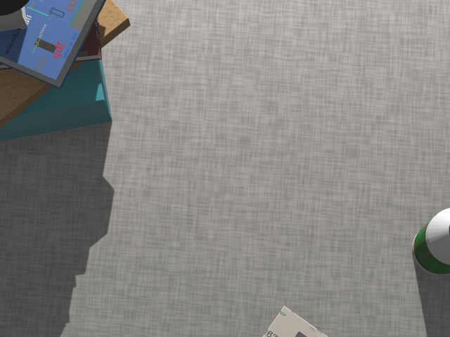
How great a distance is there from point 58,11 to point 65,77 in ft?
0.24

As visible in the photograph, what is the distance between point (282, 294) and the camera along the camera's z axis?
4.144 ft

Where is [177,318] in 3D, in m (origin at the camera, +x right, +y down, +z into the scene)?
(-0.055, 0.175, 1.257)

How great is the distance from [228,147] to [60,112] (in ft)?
0.68

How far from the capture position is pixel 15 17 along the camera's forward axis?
1.13 metres

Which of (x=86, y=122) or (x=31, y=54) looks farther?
(x=86, y=122)

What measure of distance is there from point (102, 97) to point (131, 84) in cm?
10.4

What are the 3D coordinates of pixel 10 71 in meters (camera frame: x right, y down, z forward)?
(-0.239, -0.109, 1.204)

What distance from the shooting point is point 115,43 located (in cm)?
133.3

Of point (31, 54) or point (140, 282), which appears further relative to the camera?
point (140, 282)

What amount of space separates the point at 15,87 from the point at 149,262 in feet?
0.85

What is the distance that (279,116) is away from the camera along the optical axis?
4.303 feet

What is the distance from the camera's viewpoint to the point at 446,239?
1149 millimetres

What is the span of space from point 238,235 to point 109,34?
28.0 centimetres

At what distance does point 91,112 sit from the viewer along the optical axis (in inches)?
49.58

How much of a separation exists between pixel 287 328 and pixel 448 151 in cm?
30.2

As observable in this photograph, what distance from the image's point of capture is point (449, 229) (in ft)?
3.73

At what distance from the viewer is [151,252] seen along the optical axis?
1274 mm

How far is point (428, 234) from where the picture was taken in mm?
1172

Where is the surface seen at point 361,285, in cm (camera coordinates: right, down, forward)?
(16.1, 13.7, 126.5)
